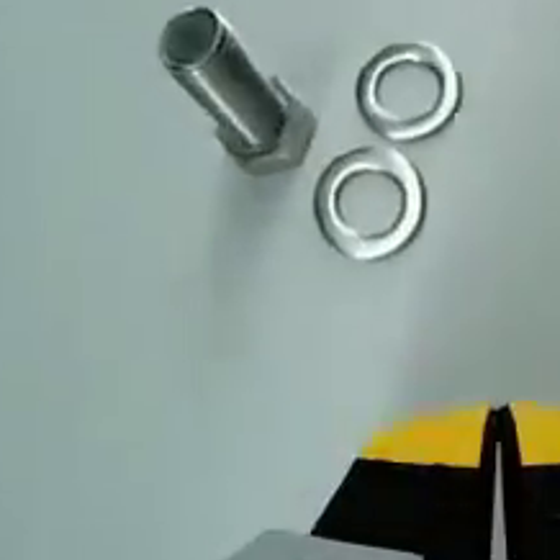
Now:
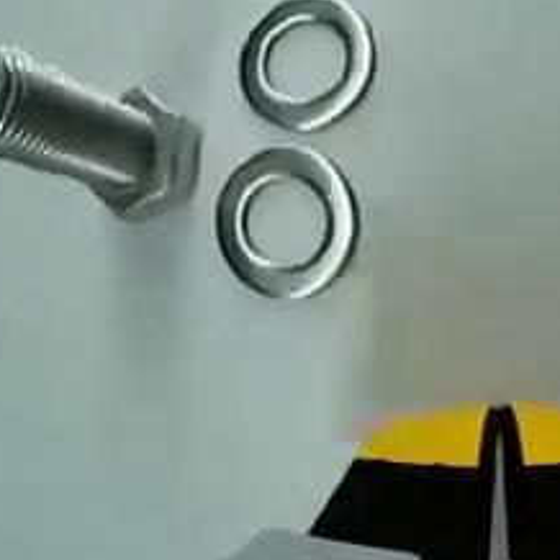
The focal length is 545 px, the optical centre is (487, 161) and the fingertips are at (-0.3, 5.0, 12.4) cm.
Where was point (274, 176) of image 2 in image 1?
[366, 167]
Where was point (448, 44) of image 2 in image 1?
[515, 104]
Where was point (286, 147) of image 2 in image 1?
[380, 148]
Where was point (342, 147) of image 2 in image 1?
[423, 159]
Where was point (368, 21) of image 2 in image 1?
[459, 73]
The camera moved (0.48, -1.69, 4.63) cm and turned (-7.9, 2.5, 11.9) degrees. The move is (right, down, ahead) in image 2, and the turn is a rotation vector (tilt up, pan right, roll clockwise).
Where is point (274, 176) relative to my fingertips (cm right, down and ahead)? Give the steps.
Match in image 1: (366, 167)
Lens distortion: too large to triangulate
Depth ≈ 12.8 cm
Right of the camera ≈ -5.3 cm
Down from the camera ≈ 0.4 cm
Offset = (right, down, depth) - fingertips = (-5.3, 0.4, 12.8) - (-0.3, 5.0, 12.4) = (-5.0, -4.6, 0.4) cm
Would the fingertips close on that exact spot? no
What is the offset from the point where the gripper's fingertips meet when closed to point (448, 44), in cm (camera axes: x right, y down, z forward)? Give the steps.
Match in image 1: (515, 104)
Lens distortion: small
Without the rotation = (515, 104) rotated by (7.9, -2.5, -11.9) degrees = (471, 25)
Parallax in x = 471 - 448 = 23 px
Pixels from centre = 471 - 487 = -16 px
Depth = (focal length * move right - pixels from centre * move ahead) / parallax = (545 * 0.48 - (-16) * 4.63) / 23 = (261.6 - (-74.08)) / 23 = 335.68 / 23 = 14.6 cm
Right of the camera = (x - centre x) * depth / focal length = (448 - 487) * 14.6 / 545 = -1.0 cm
Down from the camera = (y - centre y) * depth / focal length = (44 - 161) * 14.6 / 545 = -3.1 cm
Offset = (right, down, depth) - fingertips = (-1.0, -3.1, 14.6) - (-0.3, 5.0, 12.4) = (-0.7, -8.1, 2.2) cm
Would the fingertips close on that exact spot? no
